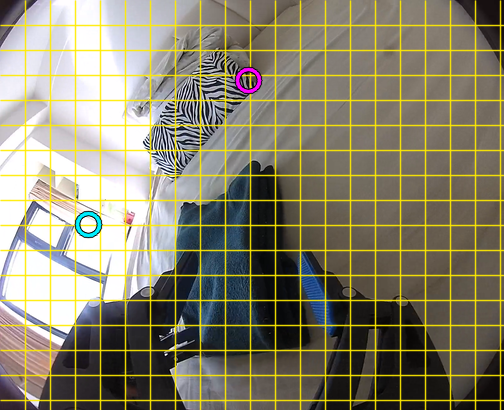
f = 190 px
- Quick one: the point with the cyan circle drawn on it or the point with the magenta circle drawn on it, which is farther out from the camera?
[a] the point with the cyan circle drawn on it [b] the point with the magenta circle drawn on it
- [a]
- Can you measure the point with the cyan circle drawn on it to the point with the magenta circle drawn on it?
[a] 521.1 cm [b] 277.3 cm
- [b]
